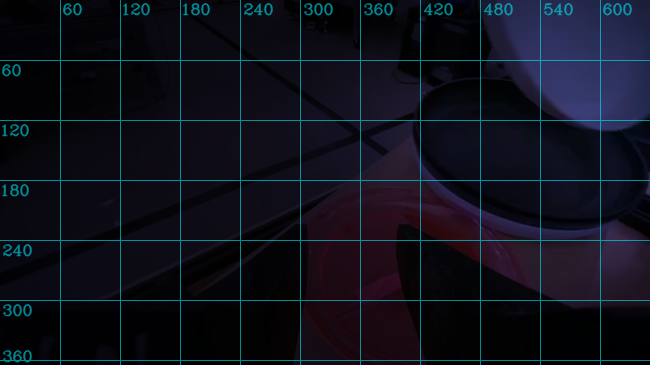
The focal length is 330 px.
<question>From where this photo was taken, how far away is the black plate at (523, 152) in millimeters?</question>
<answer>About 308 mm.</answer>
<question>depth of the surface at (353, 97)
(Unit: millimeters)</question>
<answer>About 2721 mm.</answer>
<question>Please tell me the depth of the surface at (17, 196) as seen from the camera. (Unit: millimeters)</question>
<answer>About 1717 mm.</answer>
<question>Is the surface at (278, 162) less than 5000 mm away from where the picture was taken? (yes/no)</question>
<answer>Yes.</answer>
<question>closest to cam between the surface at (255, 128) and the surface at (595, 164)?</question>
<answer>The surface at (595, 164).</answer>
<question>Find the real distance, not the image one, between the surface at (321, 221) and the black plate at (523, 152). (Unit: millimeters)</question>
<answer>About 206 mm.</answer>
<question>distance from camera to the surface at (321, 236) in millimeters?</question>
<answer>About 238 mm.</answer>
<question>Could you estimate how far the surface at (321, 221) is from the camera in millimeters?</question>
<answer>About 253 mm.</answer>
